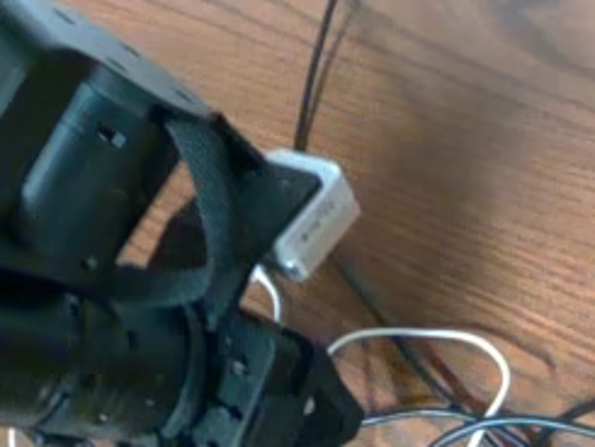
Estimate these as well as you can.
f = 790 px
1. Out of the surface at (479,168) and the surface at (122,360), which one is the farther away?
surface at (479,168)
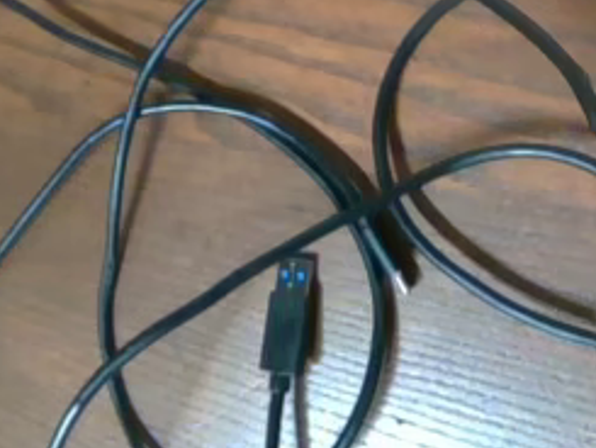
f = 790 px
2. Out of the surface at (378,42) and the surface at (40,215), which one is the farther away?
surface at (40,215)
